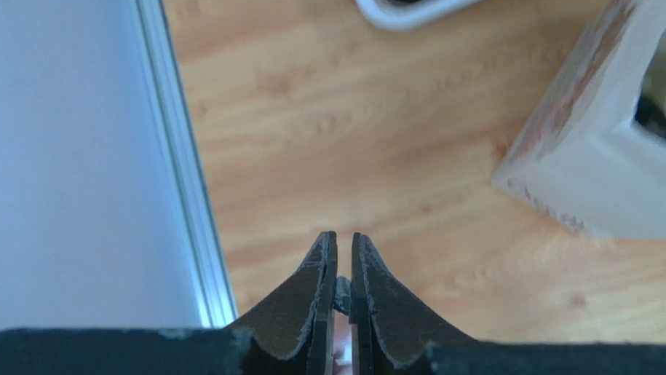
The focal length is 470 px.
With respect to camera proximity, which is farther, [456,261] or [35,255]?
[456,261]

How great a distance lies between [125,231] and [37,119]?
0.134 metres

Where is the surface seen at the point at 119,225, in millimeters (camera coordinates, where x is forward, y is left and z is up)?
(456, 204, -36)

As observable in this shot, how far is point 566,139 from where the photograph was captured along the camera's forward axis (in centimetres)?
30.7

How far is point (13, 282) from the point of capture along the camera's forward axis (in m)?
0.316

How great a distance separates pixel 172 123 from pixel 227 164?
0.096 m

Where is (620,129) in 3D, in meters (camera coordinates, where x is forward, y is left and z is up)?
(0.243, -0.152, 0.031)

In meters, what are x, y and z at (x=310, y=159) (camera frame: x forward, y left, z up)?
(0.526, 0.025, 0.031)

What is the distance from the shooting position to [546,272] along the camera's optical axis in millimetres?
483

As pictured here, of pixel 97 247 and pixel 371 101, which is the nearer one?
pixel 97 247

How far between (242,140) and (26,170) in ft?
0.741

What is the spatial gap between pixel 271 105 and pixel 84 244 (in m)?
0.241

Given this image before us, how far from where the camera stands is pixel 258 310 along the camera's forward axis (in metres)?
0.086

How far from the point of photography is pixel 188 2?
1.860 feet

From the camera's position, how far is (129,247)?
0.465 m

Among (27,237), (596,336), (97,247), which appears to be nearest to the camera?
(27,237)

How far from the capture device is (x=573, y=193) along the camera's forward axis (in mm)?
371

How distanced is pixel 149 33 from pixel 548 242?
21.02 inches

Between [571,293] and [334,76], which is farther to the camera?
[334,76]

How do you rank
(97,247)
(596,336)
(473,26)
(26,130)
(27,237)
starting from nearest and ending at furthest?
1. (27,237)
2. (26,130)
3. (97,247)
4. (596,336)
5. (473,26)

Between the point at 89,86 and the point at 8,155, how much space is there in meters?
0.148

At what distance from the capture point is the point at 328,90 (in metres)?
0.534

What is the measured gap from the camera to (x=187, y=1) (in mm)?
567
